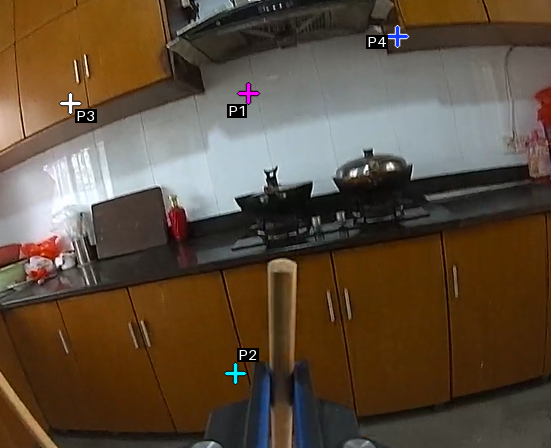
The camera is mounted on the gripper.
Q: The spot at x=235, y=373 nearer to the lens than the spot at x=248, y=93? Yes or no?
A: Yes.
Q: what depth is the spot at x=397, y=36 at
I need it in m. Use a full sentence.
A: The distance between the camera and the spot at x=397, y=36 comes out to 1.45 meters.
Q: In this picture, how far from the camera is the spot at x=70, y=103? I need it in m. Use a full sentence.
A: The camera sees the spot at x=70, y=103 at a depth of 1.54 meters.
